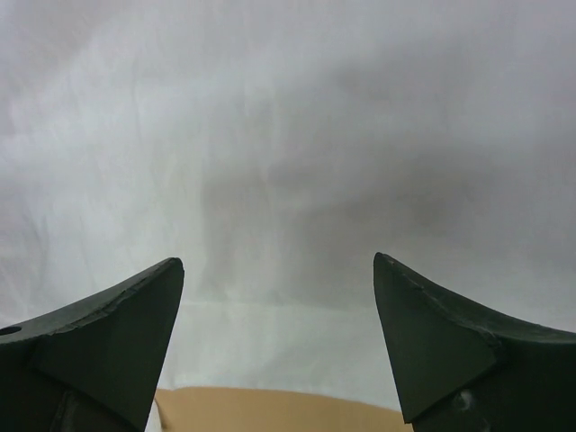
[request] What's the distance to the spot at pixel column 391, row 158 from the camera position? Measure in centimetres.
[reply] approx. 17.8 centimetres
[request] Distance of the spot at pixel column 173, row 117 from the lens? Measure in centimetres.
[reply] approx. 21.1 centimetres
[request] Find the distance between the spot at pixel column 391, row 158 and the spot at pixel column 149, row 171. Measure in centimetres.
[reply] approx. 15.3 centimetres
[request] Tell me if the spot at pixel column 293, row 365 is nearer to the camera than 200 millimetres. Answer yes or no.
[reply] no
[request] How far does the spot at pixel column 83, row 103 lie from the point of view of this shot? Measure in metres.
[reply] approx. 0.231 metres
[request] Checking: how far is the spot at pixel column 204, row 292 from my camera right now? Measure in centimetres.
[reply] approx. 25.5 centimetres
